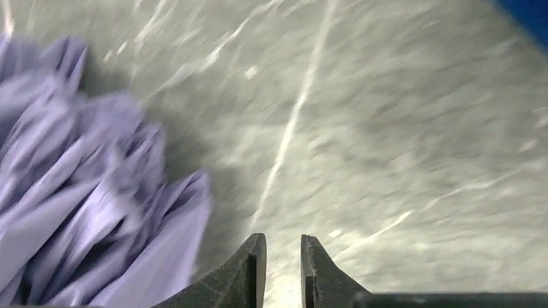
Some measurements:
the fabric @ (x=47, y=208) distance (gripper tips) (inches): 4.0
